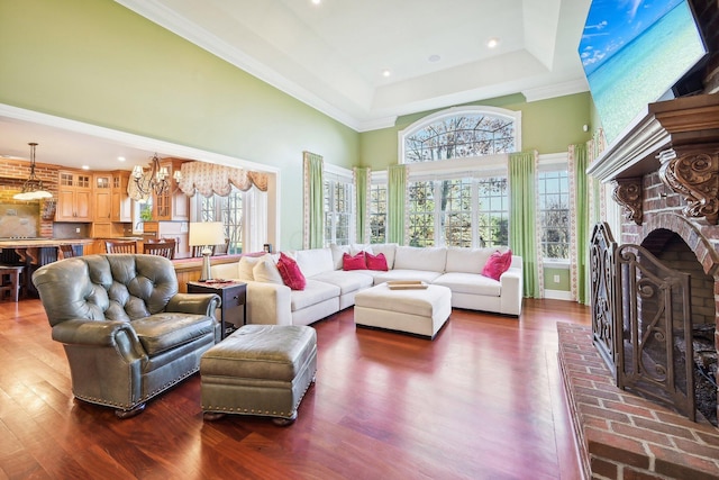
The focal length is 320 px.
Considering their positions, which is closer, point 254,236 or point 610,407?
point 610,407

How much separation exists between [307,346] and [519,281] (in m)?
3.08

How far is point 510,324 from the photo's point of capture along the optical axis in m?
3.88

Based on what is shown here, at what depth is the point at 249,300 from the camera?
134 inches

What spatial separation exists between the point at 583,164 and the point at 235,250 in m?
6.08

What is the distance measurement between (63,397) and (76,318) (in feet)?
1.98

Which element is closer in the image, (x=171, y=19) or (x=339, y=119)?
(x=171, y=19)

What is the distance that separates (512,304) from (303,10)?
4.33 metres

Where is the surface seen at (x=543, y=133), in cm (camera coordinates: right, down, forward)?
(295, -171, 521)

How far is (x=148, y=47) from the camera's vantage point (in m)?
3.24

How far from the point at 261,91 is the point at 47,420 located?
413cm

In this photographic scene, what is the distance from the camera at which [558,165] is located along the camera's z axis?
5172 mm

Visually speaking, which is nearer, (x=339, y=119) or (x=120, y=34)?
(x=120, y=34)

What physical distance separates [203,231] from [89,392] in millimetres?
1629

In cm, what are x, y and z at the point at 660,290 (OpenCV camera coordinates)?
(149, 25, 161)

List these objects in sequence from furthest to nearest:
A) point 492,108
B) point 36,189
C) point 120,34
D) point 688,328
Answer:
point 36,189 > point 492,108 > point 120,34 > point 688,328

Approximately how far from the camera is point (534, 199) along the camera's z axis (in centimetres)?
522

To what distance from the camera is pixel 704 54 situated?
1299mm

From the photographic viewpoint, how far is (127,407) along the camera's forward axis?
1974mm

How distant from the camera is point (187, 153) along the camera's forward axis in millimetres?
3592

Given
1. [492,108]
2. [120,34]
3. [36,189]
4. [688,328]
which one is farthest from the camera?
[36,189]

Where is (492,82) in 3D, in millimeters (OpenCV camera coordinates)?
(2025, -2393, 4938)

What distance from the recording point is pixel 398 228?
6344 millimetres
